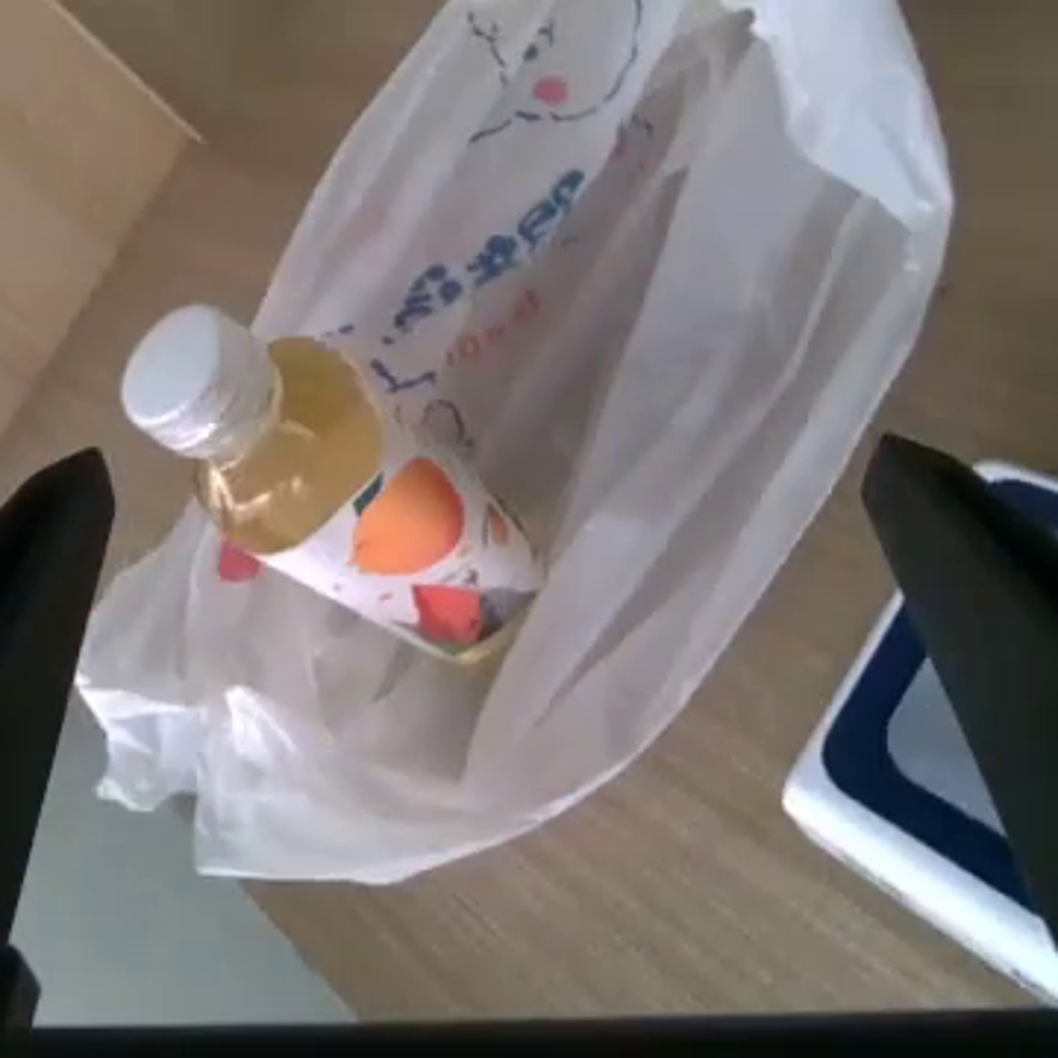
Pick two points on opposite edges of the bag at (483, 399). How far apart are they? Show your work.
Real size ≈ 19.5 cm
Edge pixels: (270, 282), (780, 563)
Apparent size = √((780 - 270)² + (563 - 282)²) = 582 px
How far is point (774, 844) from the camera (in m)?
0.288
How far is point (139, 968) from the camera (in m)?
1.379
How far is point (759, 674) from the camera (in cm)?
31.2
